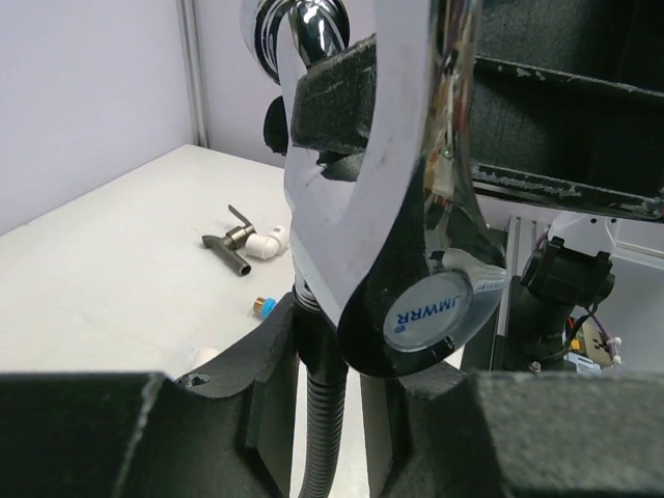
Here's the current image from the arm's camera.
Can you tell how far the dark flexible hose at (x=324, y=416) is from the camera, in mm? 139 mm
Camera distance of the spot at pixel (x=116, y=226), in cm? 66.5 cm
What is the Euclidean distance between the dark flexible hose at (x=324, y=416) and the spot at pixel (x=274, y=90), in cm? 83.0 cm
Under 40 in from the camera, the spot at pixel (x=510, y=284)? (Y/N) Y
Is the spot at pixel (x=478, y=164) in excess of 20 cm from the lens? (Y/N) N
